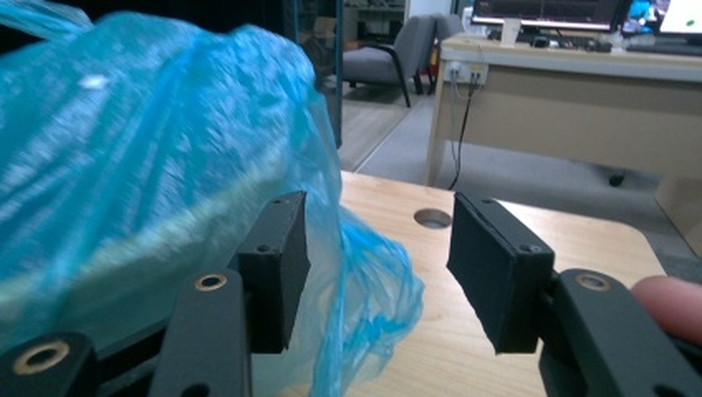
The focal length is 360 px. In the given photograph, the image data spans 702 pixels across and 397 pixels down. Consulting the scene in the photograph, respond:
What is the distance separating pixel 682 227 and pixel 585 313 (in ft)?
7.050

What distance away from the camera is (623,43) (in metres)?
1.454

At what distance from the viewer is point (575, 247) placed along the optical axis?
0.419 meters

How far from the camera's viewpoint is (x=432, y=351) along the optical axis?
0.959 ft

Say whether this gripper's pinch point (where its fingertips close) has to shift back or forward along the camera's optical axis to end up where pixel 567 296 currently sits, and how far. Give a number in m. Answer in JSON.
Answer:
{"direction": "back", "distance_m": 0.050}

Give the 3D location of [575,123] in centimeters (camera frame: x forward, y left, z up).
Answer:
(142.4, -89.8, 29.8)

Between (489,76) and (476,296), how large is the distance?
5.080ft

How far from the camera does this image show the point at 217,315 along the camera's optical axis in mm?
58

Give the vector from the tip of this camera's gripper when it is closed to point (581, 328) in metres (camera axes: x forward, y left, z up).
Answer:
(-0.056, -0.028, -0.014)

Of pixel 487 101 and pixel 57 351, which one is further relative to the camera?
pixel 487 101

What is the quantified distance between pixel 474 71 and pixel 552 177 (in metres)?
0.986

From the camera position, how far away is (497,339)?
0.250 feet

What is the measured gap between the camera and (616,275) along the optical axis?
14.87 inches

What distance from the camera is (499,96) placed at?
57.87 inches

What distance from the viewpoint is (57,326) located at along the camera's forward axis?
84mm

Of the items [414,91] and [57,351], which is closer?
[57,351]

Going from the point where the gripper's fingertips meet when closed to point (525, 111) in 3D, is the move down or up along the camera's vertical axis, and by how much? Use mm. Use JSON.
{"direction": "up", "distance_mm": 360}

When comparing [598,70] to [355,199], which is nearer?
[355,199]

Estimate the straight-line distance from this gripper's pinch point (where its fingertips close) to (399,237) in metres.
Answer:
0.323

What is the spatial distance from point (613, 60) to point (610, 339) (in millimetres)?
1607

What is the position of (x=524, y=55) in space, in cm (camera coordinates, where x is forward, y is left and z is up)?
(136.1, -66.2, 54.3)

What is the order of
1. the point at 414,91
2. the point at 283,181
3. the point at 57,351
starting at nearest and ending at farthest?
the point at 57,351, the point at 283,181, the point at 414,91

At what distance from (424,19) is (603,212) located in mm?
2219

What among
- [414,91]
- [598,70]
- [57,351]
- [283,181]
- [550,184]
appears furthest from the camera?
[414,91]

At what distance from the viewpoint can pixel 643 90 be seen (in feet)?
4.255

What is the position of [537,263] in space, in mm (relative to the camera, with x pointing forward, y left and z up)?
(70, -36, -13)

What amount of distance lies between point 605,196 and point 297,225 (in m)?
2.264
